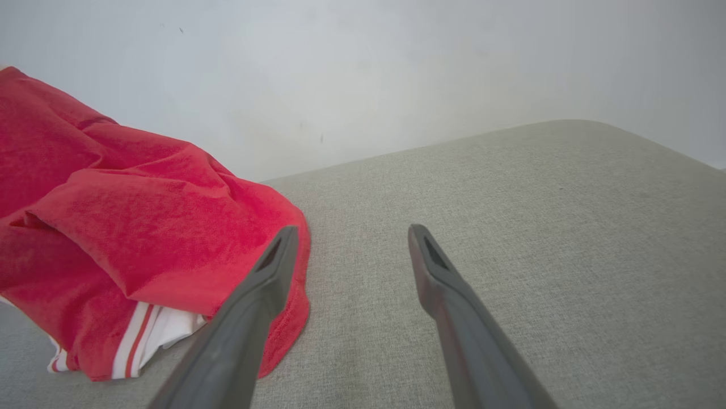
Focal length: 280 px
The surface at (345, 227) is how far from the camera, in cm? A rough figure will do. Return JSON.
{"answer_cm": 27}
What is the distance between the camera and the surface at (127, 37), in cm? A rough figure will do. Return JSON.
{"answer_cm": 45}
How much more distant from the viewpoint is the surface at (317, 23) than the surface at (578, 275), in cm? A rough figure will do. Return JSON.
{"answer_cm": 27}
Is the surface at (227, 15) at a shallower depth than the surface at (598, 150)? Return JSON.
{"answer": false}
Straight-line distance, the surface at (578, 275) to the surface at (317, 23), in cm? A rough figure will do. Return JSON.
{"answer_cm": 49}
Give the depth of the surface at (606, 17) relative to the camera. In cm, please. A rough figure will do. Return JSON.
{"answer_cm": 45}
